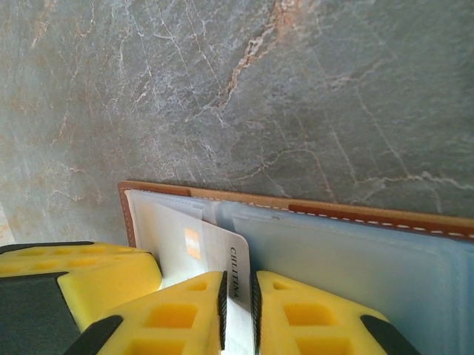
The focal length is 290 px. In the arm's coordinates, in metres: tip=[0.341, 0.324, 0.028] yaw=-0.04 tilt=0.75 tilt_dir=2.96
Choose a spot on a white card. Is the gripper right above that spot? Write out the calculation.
White card: pixel (189, 240)
Spot straight below the gripper: (241, 283)
Gap right in the picture: about -0.028 m
Gap up in the picture: about 0.004 m
Picture right, in the arm's axes = (cos(yaw), sin(yaw)) = (cos(-0.04), sin(-0.04)) = (0.999, -0.040)
Picture up, in the arm's axes = (-sin(yaw), cos(yaw)) = (0.040, 0.999)
Move = gap right * picture right + gap up * picture up = -0.028 * (0.999, -0.040) + 0.004 * (0.040, 0.999) = (-0.028, 0.005) m
Goal = tip + move = (0.341, 0.324) + (-0.028, 0.005) = (0.313, 0.329) m
Length of the move = sqrt((-0.028)^2 + 0.005^2) = 0.028 m
Lined up (within 0.02 m)? 0.028 >= 0.02, so no
